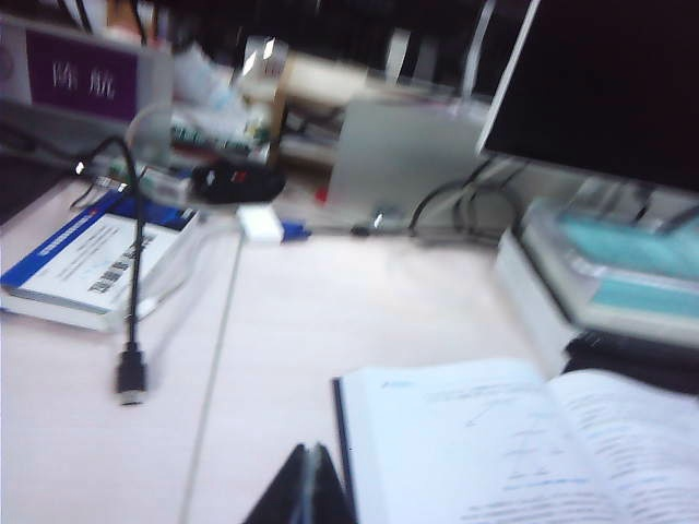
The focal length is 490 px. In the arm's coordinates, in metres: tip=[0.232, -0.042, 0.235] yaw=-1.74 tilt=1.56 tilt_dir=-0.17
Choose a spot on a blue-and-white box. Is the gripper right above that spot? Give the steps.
Blue-and-white box: at (92, 262)
Going straight down, the gripper lands: below the picture
Offset right in the picture ~ -0.197 m
Offset up in the picture ~ 0.314 m
Picture right, in the arm's axes = (cos(yaw), sin(yaw)) = (cos(-1.74), sin(-1.74)) = (-0.168, -0.986)
Picture up, in the arm's axes = (-sin(yaw), cos(yaw)) = (0.986, -0.168)
Move = offset right * picture right + offset up * picture up = -0.197 * (-0.168, -0.986) + 0.314 * (0.986, -0.168) = (0.343, 0.141) m
Target = tip + move = (0.232, -0.042) + (0.343, 0.141) = (0.575, 0.099) m
Length of the move = sqrt(0.343**2 + 0.141**2) = 0.371 m
Lined up (within 0.02 m)? 0.371 >= 0.02, so no
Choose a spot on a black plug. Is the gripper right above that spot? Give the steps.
Black plug: at (131, 383)
Going straight down, the gripper lands: below the picture
Offset right in the picture ~ -0.119 m
Offset up in the picture ~ 0.203 m
Picture right, in the arm's axes = (cos(yaw), sin(yaw)) = (cos(-1.74), sin(-1.74)) = (-0.168, -0.986)
Picture up, in the arm's axes = (-sin(yaw), cos(yaw)) = (0.986, -0.168)
Move = offset right * picture right + offset up * picture up = -0.119 * (-0.168, -0.986) + 0.203 * (0.986, -0.168) = (0.220, 0.083) m
Target = tip + move = (0.232, -0.042) + (0.220, 0.083) = (0.452, 0.041) m
Length of the move = sqrt(0.220**2 + 0.083**2) = 0.235 m
Lined up (within 0.02 m)? 0.235 >= 0.02, so no
